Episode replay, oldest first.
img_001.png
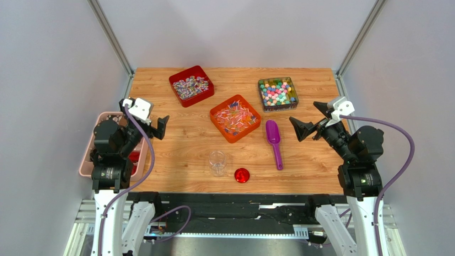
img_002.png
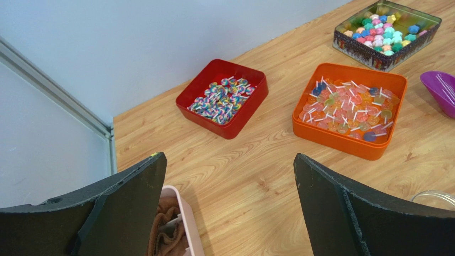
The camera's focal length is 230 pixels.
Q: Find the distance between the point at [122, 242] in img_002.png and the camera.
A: About 9.1 centimetres
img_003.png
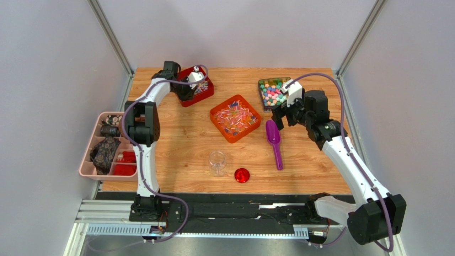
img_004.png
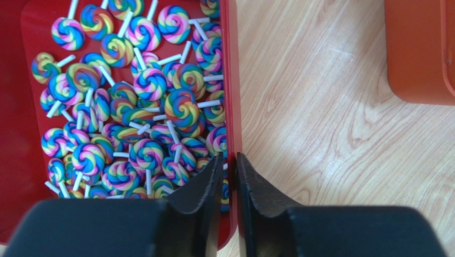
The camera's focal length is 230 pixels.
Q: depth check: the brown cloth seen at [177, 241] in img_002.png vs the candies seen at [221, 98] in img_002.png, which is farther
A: The candies
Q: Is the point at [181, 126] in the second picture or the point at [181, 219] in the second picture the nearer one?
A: The point at [181, 219] in the second picture
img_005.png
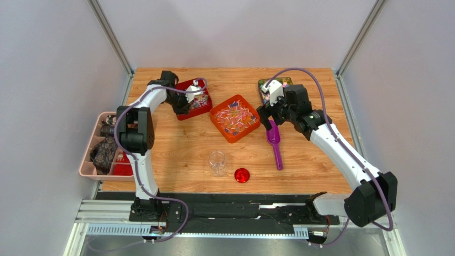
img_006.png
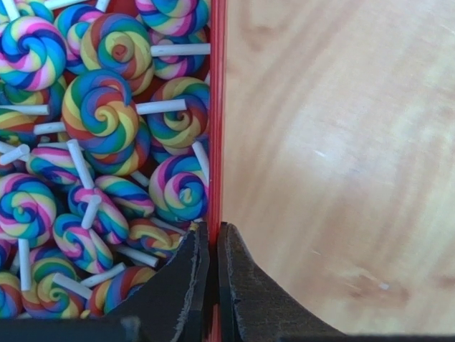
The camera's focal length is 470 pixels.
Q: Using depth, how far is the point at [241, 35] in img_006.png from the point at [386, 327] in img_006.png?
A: About 13.7 centimetres
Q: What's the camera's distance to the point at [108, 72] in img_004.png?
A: About 18.4 centimetres
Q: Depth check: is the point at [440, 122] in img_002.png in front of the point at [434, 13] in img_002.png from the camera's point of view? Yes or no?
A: Yes
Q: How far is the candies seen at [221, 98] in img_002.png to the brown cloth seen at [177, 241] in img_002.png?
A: About 36.9 centimetres
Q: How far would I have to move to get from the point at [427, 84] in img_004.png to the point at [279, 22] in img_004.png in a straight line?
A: About 10.2 centimetres
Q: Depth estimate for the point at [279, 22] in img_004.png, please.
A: About 17.2 centimetres
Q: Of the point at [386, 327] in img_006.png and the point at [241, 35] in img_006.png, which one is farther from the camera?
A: The point at [386, 327] in img_006.png
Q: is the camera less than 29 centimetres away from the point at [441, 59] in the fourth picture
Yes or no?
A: Yes
